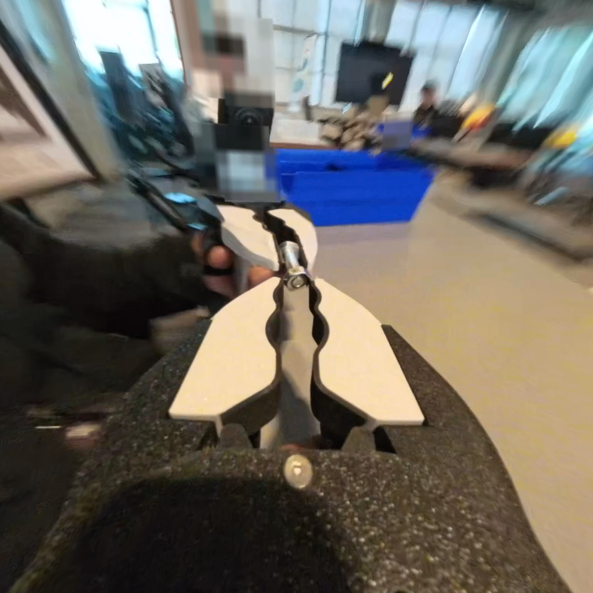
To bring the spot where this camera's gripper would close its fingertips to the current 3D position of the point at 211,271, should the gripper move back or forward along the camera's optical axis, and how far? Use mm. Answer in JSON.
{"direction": "forward", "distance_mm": 58}

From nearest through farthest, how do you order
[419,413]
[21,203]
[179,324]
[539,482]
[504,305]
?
[419,413]
[539,482]
[179,324]
[504,305]
[21,203]

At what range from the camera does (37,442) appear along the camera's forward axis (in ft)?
0.425

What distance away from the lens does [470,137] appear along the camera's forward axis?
3.177m

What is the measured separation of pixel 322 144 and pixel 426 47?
5.600m

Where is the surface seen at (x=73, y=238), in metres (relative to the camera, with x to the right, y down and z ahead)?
(-1.733, -0.453, 1.935)

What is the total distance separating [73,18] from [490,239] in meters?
4.686

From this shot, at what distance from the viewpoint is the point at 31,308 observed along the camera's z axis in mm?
167

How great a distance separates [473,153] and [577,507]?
105.06 inches

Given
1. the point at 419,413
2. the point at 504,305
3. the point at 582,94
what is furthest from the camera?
the point at 582,94

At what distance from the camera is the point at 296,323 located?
10.88 inches

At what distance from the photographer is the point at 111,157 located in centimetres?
324.1

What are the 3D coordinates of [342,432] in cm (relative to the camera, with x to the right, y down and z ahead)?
(1.3, 3.9, 7.2)

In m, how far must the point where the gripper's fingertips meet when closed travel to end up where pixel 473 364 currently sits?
0.212

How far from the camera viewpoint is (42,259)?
0.867 ft

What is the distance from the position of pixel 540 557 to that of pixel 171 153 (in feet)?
11.584

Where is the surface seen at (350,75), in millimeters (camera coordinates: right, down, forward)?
(1014, -4150, 4679)

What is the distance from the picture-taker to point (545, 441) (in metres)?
0.187

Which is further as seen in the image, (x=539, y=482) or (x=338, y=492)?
(x=539, y=482)

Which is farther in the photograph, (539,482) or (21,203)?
(21,203)

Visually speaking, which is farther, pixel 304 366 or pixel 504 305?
pixel 504 305

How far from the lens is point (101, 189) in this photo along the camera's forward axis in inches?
114.89

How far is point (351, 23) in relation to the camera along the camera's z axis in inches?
185.39

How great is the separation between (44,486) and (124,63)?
6.027ft

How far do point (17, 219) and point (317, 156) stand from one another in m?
0.541

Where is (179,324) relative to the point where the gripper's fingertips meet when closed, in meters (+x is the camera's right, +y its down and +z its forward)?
(-0.135, 0.043, 0.144)

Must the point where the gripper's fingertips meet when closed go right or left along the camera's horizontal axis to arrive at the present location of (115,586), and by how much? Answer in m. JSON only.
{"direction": "left", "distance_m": 0.026}
